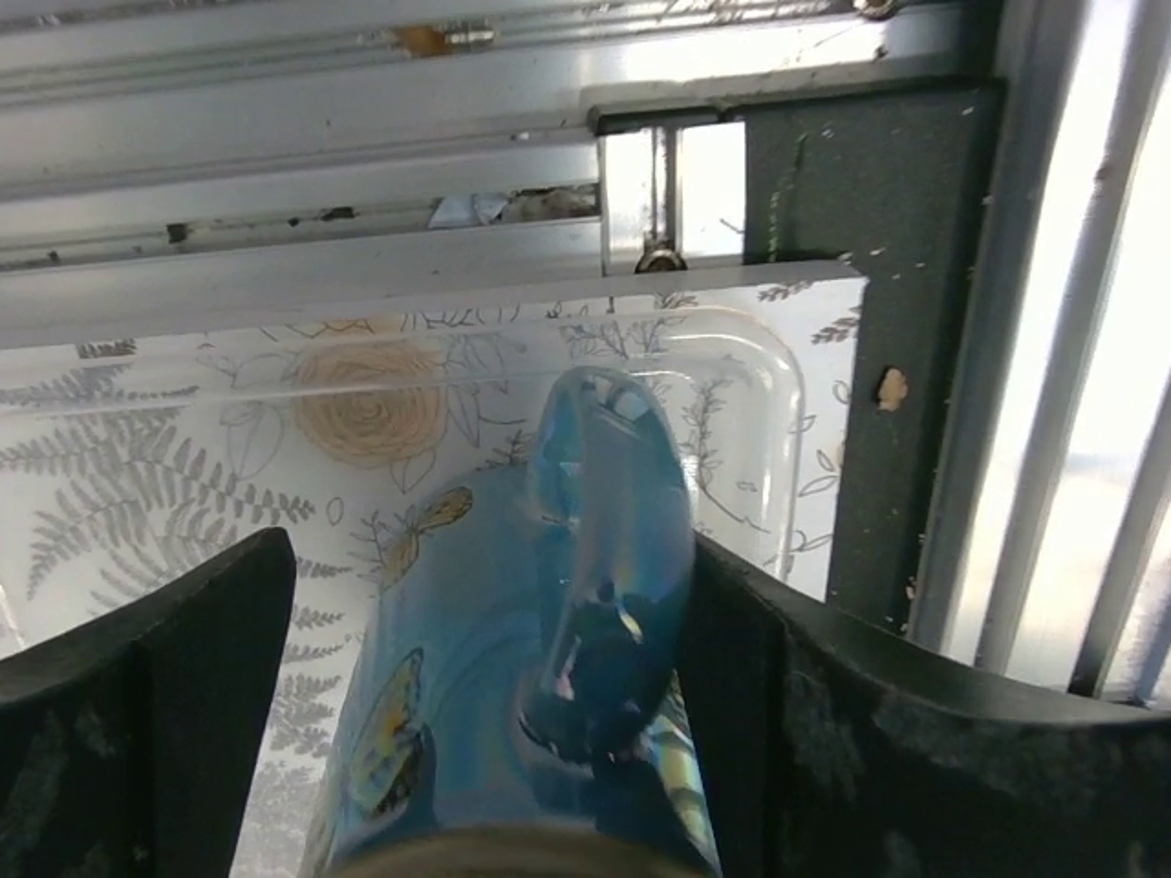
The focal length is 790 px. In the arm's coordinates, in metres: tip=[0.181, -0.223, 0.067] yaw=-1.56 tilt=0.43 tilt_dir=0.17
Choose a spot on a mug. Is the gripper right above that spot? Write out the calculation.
Mug: at (513, 763)
Where the gripper would land: (495, 412)
Error right in the image ≈ 0.009 m
Error up in the image ≈ -0.017 m
Image right, in the arm's axes = (cos(yaw), sin(yaw)) = (cos(-1.56), sin(-1.56)) = (0.011, -1.000)
Image up, in the arm's axes = (-sin(yaw), cos(yaw)) = (1.000, 0.011)
Move = error right × image right + error up × image up = 0.009 × (0.011, -1.000) + (-0.017) × (1.000, 0.011) = (-0.017, -0.009) m
Target = tip + move = (0.181, -0.223) + (-0.017, -0.009) = (0.164, -0.232) m
Distance to move = √((-0.017)² + (-0.009)²) = 0.019 m
Lined up (within 0.02 m)? 0.019 < 0.02, so yes
